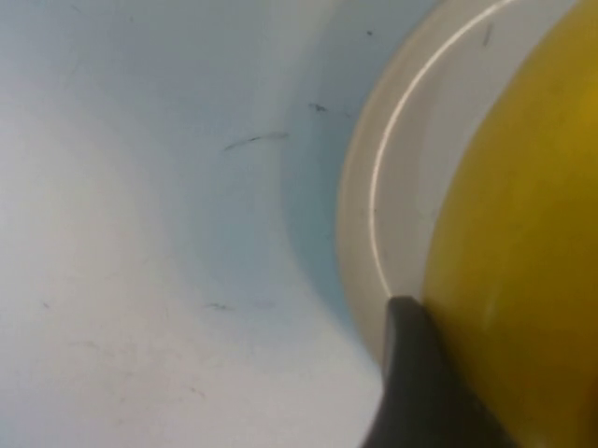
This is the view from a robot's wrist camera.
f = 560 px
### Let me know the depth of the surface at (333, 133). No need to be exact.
21cm.

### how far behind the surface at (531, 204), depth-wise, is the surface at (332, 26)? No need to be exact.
11cm.

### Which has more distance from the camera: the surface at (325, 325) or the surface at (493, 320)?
The surface at (325, 325).

